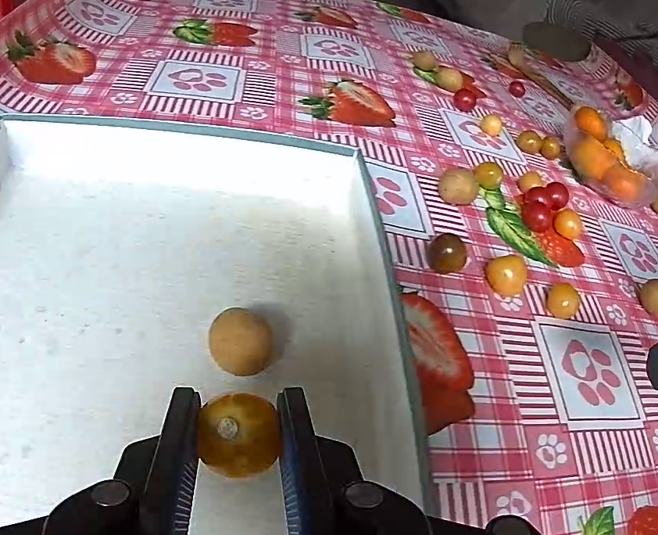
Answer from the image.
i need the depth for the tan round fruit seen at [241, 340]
That's 6.7 inches.
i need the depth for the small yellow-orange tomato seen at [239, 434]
That's 4.3 inches.
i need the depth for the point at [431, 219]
That's 11.8 inches.
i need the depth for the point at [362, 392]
That's 7.7 inches.
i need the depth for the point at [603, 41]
That's 46.6 inches.
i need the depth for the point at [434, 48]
That's 22.2 inches.
